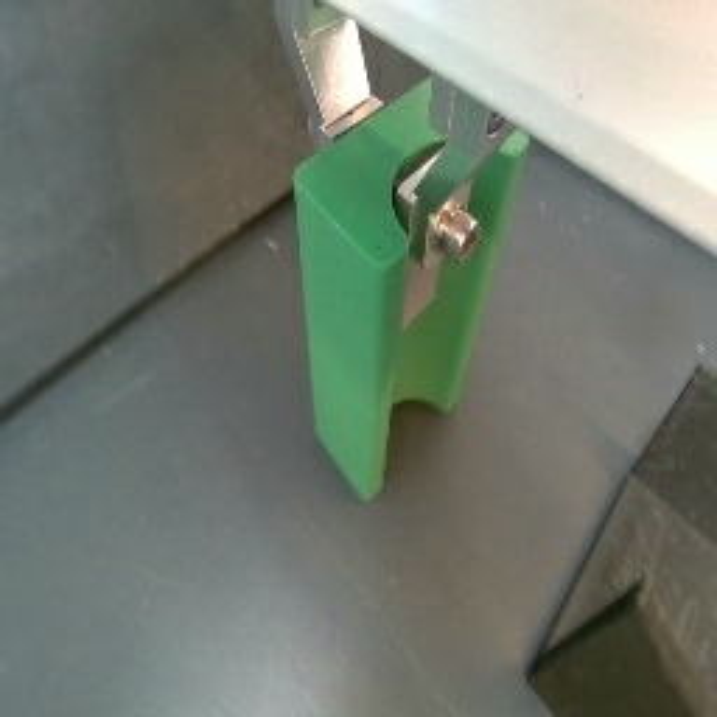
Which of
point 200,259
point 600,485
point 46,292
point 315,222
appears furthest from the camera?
point 200,259

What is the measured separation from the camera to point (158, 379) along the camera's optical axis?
0.691 feet

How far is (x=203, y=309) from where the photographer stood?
23.1 cm

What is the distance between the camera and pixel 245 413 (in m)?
0.20

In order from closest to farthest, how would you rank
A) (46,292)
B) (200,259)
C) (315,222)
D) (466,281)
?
1. (315,222)
2. (466,281)
3. (46,292)
4. (200,259)

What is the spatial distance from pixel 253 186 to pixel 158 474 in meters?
0.13

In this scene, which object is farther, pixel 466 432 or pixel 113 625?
pixel 466 432

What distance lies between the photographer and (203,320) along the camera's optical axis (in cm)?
22.7

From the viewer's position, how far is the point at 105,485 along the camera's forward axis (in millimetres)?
186

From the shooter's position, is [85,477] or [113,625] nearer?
[113,625]

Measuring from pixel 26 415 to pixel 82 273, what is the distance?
56 millimetres

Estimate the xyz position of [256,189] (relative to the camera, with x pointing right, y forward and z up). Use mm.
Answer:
(-54, 251, 74)

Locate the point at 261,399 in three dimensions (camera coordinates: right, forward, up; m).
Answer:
(-0.041, 0.205, -0.013)

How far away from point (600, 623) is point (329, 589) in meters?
0.09

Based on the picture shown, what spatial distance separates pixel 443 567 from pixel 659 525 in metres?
0.08

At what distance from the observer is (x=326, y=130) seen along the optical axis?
5.27 inches

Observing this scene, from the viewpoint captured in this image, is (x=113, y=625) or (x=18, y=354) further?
(x=18, y=354)

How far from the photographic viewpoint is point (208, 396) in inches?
8.11

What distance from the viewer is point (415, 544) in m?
0.17

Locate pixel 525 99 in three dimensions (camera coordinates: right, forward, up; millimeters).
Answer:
(28, 70, 32)

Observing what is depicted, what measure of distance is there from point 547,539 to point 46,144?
254mm

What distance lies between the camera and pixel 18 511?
18.1 centimetres

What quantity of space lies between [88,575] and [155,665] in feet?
0.13
